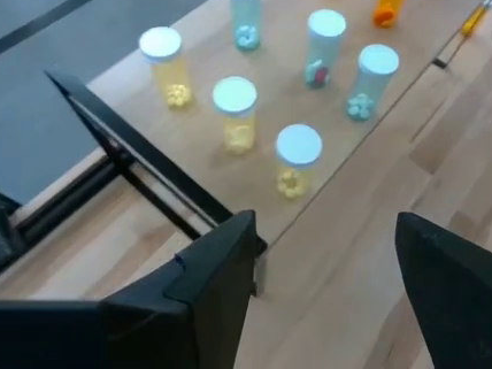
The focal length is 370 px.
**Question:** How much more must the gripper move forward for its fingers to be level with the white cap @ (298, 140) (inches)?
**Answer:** ~4.5 inches.

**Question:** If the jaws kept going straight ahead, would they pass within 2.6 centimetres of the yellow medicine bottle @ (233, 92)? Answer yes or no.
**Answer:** No.

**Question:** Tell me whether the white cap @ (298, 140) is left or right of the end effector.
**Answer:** Left.

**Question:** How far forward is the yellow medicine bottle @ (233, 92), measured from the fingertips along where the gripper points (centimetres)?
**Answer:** ~13.3 centimetres.

